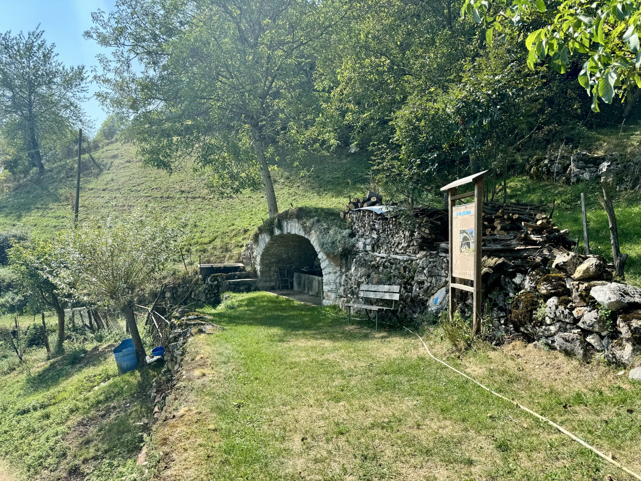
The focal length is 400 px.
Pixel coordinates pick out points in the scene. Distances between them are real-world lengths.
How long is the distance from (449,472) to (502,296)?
138 inches

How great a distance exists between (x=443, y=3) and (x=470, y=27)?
2321 mm

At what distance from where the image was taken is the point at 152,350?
1132 cm

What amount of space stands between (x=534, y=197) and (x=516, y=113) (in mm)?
3685

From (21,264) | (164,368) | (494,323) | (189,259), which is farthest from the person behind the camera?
(189,259)

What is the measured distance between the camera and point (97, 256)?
959 cm

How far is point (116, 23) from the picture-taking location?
15828mm

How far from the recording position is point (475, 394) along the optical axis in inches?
183

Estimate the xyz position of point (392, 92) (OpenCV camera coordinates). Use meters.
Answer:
(2.75, -5.66, 15.26)

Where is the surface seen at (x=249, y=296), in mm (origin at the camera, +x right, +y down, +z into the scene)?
(-2583, 2022, 14414)

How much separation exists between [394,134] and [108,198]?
23296 mm

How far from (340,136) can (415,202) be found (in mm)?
16846

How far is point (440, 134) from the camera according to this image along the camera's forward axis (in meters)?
9.70

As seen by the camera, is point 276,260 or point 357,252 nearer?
point 357,252

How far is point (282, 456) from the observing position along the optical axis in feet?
12.8

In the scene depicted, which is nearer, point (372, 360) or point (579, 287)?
point (579, 287)

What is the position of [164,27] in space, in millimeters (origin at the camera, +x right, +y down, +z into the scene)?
(-6208, -8475, 15914)

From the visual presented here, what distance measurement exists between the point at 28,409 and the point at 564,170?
50.6 feet

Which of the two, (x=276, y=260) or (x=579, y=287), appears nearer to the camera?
(x=579, y=287)

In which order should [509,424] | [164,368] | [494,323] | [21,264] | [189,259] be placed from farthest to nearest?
[189,259] > [21,264] > [164,368] > [494,323] > [509,424]

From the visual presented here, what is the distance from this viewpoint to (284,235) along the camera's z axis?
573 inches

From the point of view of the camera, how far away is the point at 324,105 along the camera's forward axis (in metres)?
16.8

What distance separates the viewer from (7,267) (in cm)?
2209
